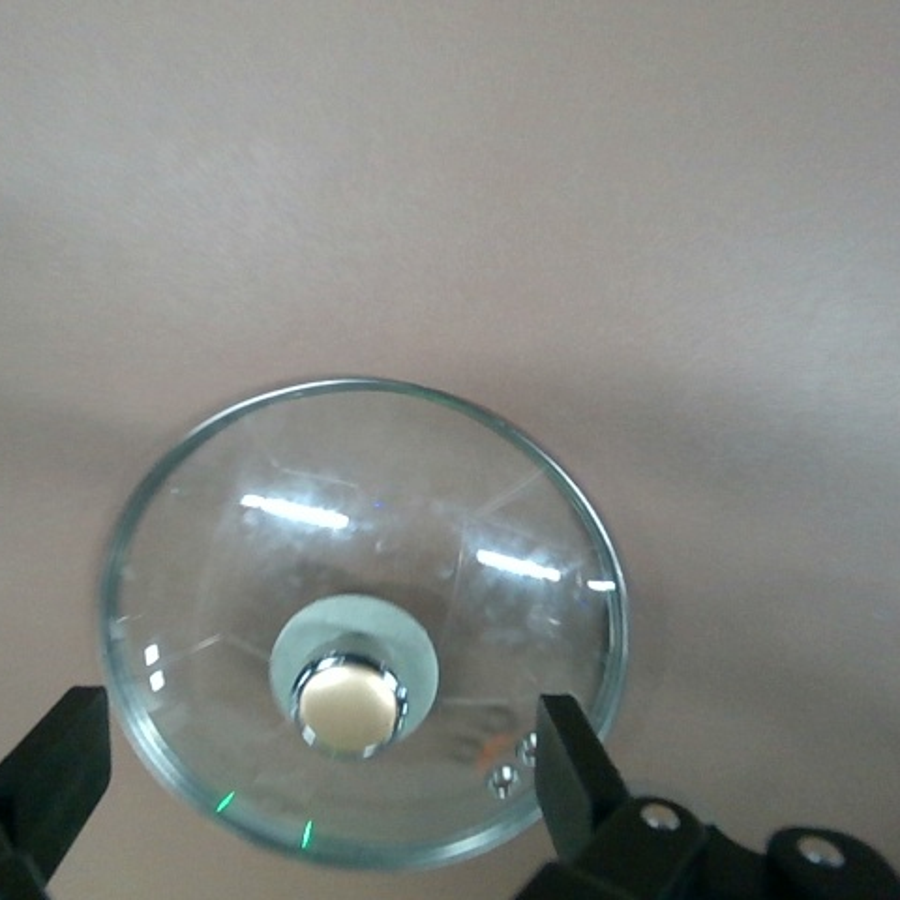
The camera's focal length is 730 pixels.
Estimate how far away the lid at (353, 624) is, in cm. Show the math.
Real size ≈ 24.1 cm
Opposite edges: (100, 624), (627, 624)
Size in pixels = 627 - 100 = 527 px
Depth = focal length · real size / size in pixels = 730 · 24.1 / 527 = 33.4 cm
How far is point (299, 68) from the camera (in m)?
0.28
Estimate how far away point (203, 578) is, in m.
0.33
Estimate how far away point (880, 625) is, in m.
0.32
